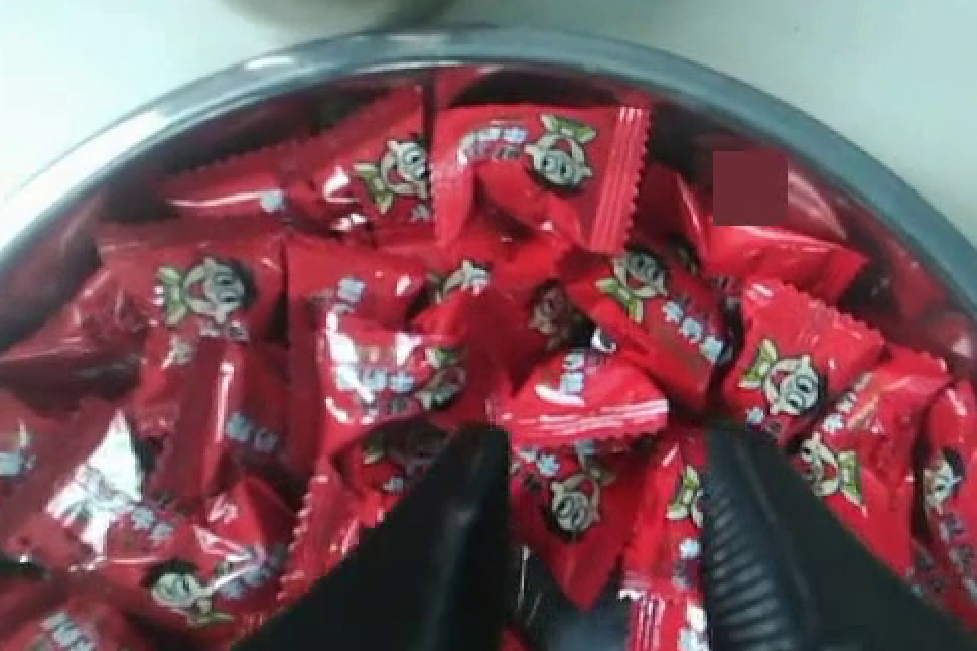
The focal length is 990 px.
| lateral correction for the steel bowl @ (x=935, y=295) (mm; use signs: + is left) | -59 |
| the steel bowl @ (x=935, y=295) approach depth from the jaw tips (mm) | 60 |
